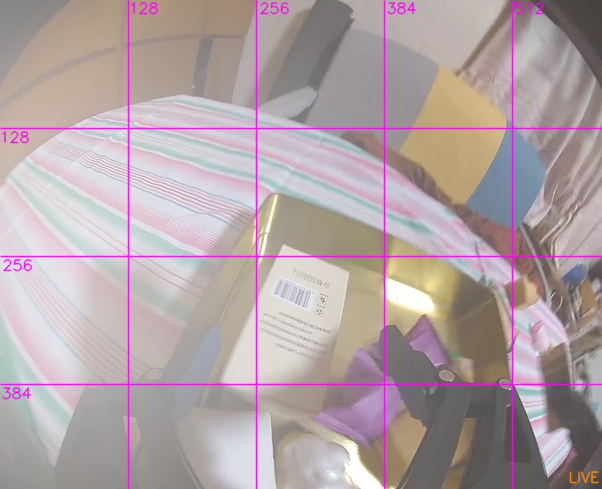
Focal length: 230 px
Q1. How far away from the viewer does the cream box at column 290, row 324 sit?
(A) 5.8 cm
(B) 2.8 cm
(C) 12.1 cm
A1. (C)

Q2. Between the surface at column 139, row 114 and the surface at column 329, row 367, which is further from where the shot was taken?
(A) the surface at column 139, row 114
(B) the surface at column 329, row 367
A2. (A)

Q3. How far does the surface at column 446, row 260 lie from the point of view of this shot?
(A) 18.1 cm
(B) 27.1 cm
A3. (B)

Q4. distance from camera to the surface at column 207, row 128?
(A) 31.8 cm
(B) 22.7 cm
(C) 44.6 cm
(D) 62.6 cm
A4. (A)

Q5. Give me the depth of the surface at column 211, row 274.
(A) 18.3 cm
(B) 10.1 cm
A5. (A)

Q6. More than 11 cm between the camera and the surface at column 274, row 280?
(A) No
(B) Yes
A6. (B)

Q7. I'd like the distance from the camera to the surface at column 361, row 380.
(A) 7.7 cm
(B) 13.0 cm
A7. (B)

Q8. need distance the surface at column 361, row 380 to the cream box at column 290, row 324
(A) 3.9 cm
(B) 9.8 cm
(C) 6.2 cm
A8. (C)

